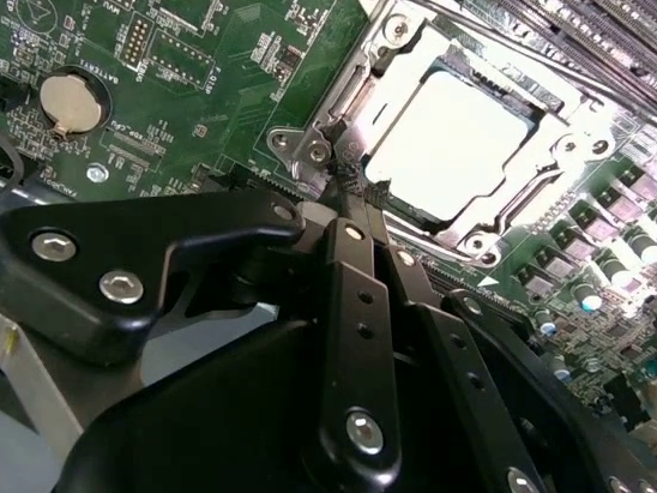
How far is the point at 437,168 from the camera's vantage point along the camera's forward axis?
0.526 feet

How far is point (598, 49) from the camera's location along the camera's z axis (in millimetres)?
144

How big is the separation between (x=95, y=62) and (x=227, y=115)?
0.045m

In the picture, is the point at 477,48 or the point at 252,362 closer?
the point at 252,362

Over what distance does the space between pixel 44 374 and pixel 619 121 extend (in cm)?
17.4

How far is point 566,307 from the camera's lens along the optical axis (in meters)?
0.206

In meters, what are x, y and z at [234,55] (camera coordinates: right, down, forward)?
(-0.030, -0.060, 0.148)

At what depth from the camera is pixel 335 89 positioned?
149mm

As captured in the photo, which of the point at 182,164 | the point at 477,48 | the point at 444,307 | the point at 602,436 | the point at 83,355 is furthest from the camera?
the point at 182,164

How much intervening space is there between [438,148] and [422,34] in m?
0.036

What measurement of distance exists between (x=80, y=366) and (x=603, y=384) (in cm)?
24.0

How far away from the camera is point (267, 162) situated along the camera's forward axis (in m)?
0.169

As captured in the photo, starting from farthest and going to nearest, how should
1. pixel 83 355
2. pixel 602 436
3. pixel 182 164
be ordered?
pixel 182 164, pixel 602 436, pixel 83 355

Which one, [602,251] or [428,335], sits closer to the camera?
[428,335]

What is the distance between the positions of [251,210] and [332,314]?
3.5 centimetres

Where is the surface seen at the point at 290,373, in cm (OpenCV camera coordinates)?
(-0.6, 2.0, 7.6)

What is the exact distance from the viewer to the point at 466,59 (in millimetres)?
144

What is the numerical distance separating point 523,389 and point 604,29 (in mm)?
110

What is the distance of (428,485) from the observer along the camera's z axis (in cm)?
6.9

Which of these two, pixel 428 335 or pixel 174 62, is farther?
pixel 174 62

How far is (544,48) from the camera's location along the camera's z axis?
143 mm

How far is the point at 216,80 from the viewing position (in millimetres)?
152

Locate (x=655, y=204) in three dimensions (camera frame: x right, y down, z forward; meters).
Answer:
(0.119, -0.015, 0.175)
